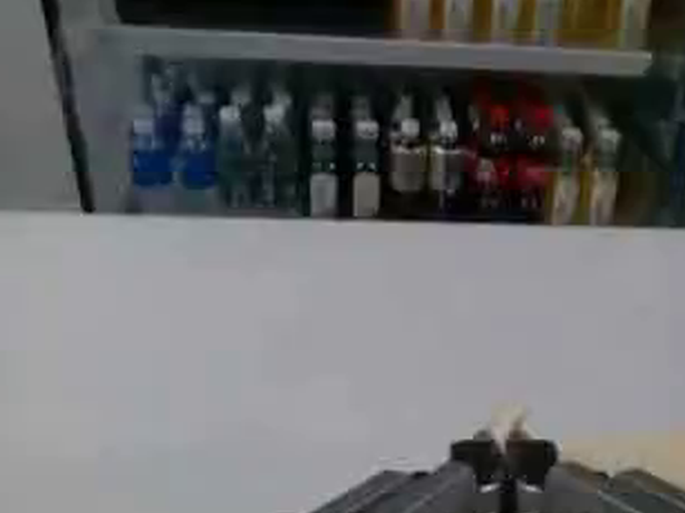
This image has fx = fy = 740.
[request] What depth would a depth sensor at the camera report for pixel (179, 440) (cm)?
[reply] About 33.8 cm.
[request] Camera-to-pixel (177, 268) range (cm)?
[reply] Estimated at 46.0 cm.
[request] For this image, is pixel (233, 266) less than 100 cm away from the camera? (yes/no)
[reply] yes
[request] Determine whether pixel (652, 424) or pixel (512, 3) is closer to the camera.
[reply] It's pixel (652, 424).
[request] Find out if pixel (462, 248) is farther than 30 cm from the camera
(yes/no)
[reply] yes
[request] Give the depth of pixel (226, 97) relative to the camera. Give it in cm.
[reply] Looks like 137.2 cm.
[request] How far is it from pixel (462, 248) over to pixel (512, 3) (cm)?
[reply] 81.2 cm or so.
